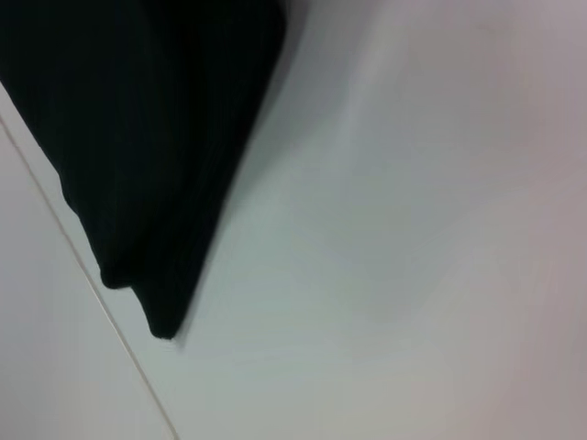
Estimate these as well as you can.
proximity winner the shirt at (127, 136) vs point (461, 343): point (461, 343)
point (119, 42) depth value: 0.266 metres
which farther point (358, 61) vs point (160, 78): point (160, 78)
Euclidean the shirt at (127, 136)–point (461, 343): 0.184 metres
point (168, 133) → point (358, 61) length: 0.099 metres
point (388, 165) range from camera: 0.179 metres
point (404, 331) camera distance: 0.183 metres
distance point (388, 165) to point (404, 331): 0.054 metres
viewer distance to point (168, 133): 0.244 metres
